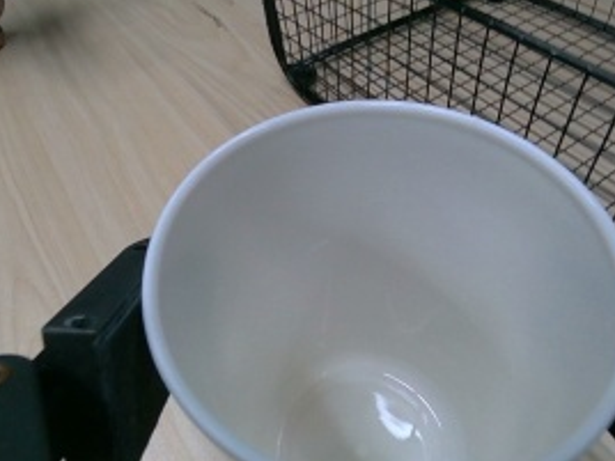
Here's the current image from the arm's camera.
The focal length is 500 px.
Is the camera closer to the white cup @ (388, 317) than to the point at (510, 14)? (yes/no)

Yes

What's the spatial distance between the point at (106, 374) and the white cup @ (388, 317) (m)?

Roughly 0.072 m

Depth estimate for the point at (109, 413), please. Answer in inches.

Roughly 2.6 in

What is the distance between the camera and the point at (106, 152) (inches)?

Roughly 11.9 in

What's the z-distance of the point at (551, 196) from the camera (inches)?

Roughly 3.1 in

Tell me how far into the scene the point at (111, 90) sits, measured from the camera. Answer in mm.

Roughly 347 mm

